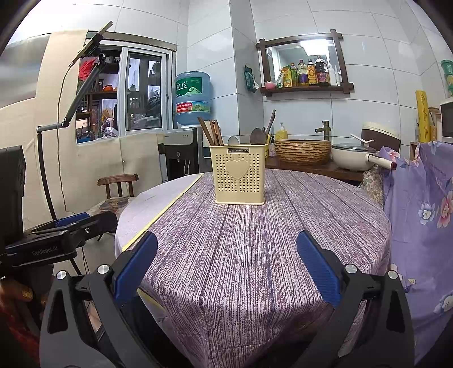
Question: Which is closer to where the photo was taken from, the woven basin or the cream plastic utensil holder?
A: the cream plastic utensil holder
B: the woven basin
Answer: A

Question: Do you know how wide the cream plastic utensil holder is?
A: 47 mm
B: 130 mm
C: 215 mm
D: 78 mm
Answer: B

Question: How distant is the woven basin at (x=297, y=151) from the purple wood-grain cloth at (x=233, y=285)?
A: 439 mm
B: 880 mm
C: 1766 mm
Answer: B

